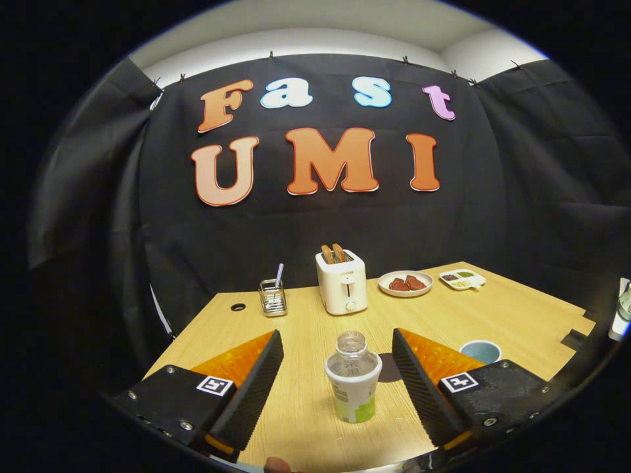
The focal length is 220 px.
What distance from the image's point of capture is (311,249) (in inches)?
32.07

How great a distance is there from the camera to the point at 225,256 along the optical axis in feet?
2.62

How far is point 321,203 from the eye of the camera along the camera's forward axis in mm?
796

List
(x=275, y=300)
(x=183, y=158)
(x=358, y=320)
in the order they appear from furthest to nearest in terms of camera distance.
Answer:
1. (x=183, y=158)
2. (x=275, y=300)
3. (x=358, y=320)

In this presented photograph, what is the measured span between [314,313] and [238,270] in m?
0.39

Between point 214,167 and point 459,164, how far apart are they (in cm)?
113.8

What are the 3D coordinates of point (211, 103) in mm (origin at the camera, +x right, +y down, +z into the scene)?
(-506, -712, 727)

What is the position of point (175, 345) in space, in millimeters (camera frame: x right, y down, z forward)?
(-397, 333, 423)

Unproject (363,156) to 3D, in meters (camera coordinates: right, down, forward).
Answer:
(0.183, -0.369, 0.794)

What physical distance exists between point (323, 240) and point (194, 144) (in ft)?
2.42

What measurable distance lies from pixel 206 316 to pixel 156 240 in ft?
1.53

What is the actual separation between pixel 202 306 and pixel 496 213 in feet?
5.30

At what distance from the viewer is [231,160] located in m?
0.76

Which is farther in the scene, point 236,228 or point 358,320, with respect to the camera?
point 236,228

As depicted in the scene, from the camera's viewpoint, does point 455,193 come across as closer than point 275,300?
No

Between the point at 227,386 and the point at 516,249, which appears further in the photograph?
the point at 516,249

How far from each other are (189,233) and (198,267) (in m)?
0.16

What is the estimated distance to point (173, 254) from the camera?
2.532ft

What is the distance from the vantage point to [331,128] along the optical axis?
77.9 cm

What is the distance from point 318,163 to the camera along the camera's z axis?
780 millimetres

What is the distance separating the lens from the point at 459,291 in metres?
0.58

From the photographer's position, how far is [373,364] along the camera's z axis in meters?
0.18

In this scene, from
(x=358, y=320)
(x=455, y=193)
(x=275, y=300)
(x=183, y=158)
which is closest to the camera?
(x=358, y=320)
